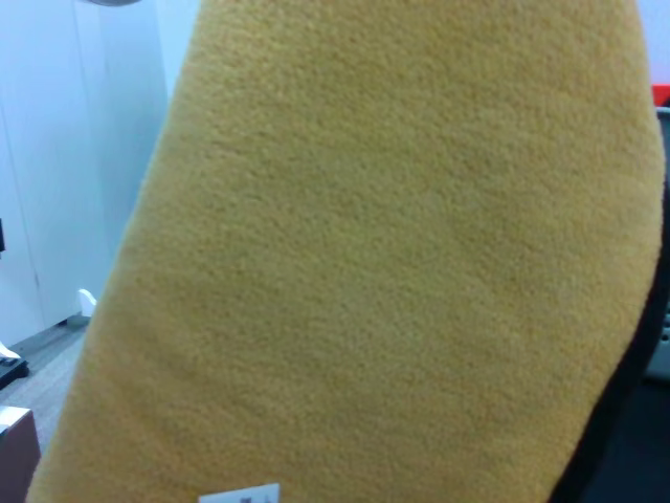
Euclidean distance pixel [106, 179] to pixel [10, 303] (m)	0.57
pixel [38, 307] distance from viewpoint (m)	2.13
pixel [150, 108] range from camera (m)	2.54
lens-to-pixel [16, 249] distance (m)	2.00
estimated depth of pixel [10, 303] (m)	2.02
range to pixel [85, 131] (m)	2.23
